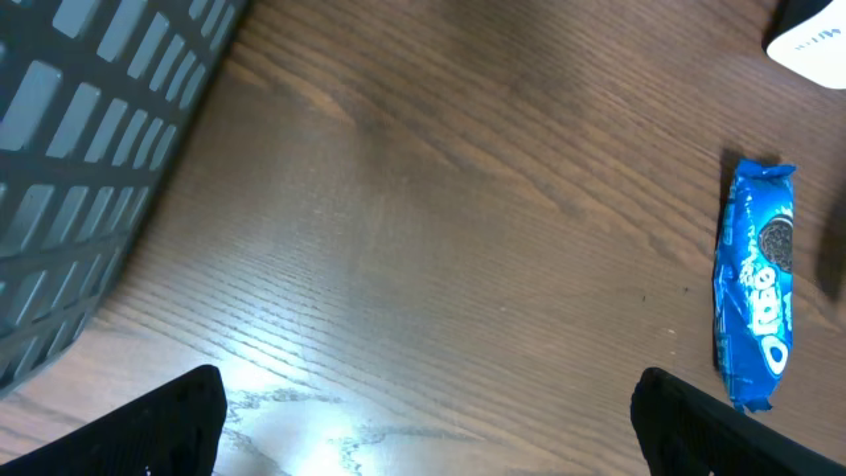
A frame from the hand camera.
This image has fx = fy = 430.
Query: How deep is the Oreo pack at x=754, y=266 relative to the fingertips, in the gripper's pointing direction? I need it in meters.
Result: 0.220 meters
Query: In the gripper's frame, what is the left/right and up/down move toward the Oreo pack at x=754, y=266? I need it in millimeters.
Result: 257 millimeters to the right, 93 millimeters down
